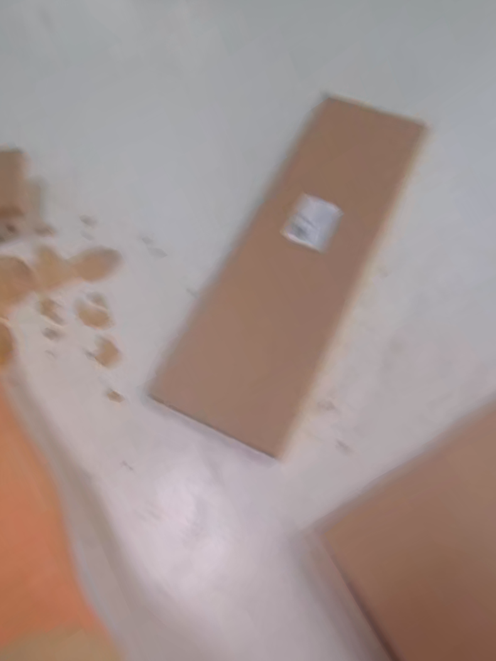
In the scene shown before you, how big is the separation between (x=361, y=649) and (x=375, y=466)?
0.135 meters

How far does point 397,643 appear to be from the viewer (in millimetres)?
339

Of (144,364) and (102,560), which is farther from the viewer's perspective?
(144,364)

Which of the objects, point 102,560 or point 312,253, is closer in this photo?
point 102,560

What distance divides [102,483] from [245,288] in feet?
0.747

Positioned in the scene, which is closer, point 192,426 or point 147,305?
point 192,426

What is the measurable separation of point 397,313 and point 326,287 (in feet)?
0.244

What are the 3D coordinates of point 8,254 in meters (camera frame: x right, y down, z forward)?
(-0.259, -0.083, 0.519)

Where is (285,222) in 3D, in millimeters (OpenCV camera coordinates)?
(40, -115, 508)

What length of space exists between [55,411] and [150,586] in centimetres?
17.5

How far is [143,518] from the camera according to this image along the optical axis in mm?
406

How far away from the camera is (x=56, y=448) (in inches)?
16.98

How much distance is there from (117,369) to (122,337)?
0.109ft

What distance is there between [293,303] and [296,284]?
2.0 cm

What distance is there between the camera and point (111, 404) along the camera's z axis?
446 mm

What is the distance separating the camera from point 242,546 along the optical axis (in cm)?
39.6

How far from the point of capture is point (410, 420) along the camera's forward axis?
426mm

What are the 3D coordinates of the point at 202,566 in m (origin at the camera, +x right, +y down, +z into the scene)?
(-0.037, 0.194, 0.393)

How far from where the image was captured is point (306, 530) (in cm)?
38.8

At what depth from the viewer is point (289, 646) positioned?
36.7cm

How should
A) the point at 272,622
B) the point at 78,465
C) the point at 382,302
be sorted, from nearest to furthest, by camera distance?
1. the point at 272,622
2. the point at 78,465
3. the point at 382,302

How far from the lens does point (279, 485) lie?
16.10 inches

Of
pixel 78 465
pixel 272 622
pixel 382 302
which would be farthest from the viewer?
pixel 382 302
